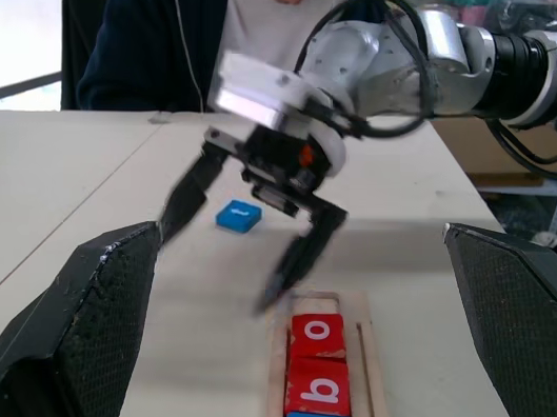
Find the depth of the spot at (70, 37). [m] Roughly is fine. Leave out the unit.
0.88
Say the depth of the spot at (518, 55). [m] Roughly is fine. Leave out the unit.
0.29
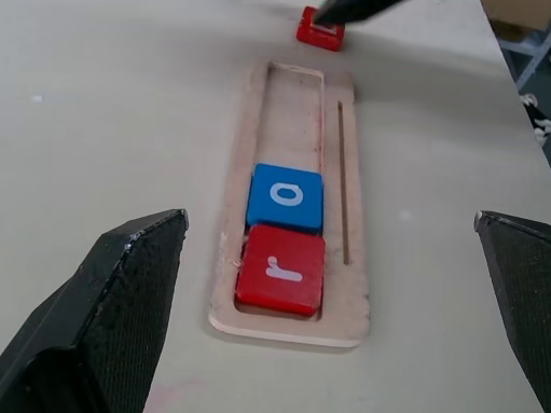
Find the depth of the spot at (88, 299). [m] Roughly is fine. Leave out the unit.
0.06
Say the depth of the spot at (359, 366). [m] Roughly is fine. Leave out the unit.
0.15
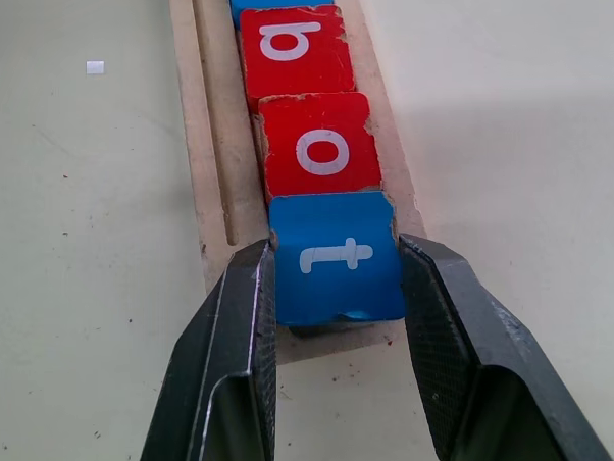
Find the depth of the spot at (561, 404). [m] Roughly is fine. Leave out the unit.
0.06
Say the depth of the spot at (287, 204). [m] Roughly is fine. Leave out the unit.
0.10
